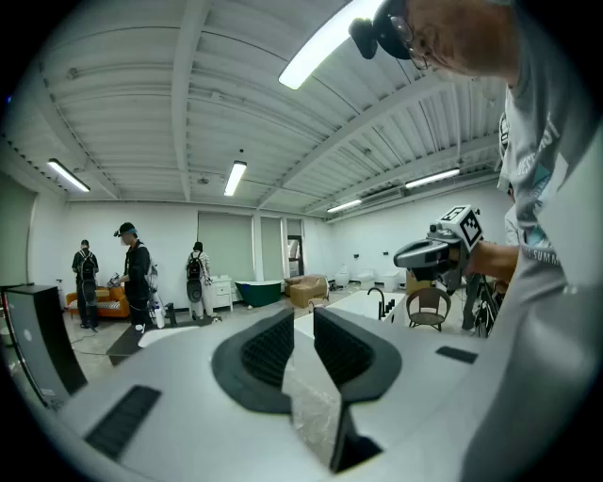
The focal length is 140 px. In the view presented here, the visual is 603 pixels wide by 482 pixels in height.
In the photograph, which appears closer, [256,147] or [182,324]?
[182,324]

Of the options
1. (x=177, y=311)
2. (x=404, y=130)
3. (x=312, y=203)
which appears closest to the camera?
(x=404, y=130)

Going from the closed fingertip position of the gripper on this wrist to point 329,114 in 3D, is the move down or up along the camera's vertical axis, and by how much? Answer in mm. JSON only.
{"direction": "up", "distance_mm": 1567}

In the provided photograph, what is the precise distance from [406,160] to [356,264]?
12.005ft

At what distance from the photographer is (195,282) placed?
2226 millimetres

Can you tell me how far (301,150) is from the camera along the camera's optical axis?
2005 millimetres

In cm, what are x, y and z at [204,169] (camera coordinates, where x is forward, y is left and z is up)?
(210.6, 172.7, 127.3)

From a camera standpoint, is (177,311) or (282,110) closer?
(282,110)

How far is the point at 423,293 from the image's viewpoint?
1433mm

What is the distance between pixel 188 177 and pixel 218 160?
33.95 inches

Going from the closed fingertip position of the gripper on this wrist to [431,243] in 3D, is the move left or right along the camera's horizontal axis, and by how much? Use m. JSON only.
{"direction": "right", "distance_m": 0.263}

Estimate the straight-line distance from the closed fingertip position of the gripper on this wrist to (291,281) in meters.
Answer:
3.85

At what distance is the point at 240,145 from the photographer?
173.0 cm

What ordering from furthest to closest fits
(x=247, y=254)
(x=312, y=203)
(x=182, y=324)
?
(x=312, y=203)
(x=247, y=254)
(x=182, y=324)

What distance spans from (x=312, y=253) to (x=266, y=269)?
1.79m

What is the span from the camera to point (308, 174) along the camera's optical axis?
9.022ft

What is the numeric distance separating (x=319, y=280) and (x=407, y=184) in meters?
2.90

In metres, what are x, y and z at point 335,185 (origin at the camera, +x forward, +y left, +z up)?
(3.350, -0.846, 1.368)

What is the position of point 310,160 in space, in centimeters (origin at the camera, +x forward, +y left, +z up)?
(206.3, -13.7, 126.8)

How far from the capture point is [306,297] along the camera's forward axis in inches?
119.91

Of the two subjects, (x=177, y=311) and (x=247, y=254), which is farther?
(x=247, y=254)

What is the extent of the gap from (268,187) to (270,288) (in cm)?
246.4

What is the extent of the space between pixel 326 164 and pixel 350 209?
112.70 inches

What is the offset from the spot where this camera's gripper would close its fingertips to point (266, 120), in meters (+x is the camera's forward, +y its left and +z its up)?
(1.256, 0.429, 1.493)

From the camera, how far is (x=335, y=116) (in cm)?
137.7

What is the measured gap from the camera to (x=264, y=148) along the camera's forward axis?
73.54 inches

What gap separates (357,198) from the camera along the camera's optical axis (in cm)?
406.8
